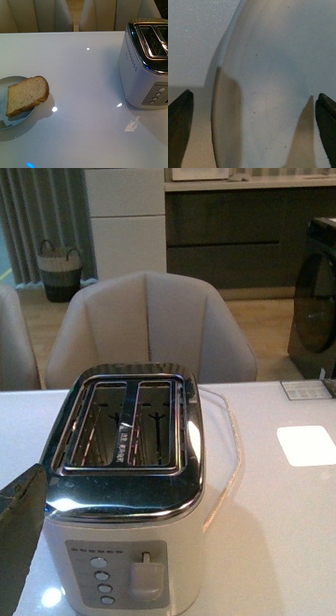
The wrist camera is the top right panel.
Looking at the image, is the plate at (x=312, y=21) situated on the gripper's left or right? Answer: It's right for the plate at (x=312, y=21).
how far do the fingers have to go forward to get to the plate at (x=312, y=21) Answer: About 2.1 cm, forward only.
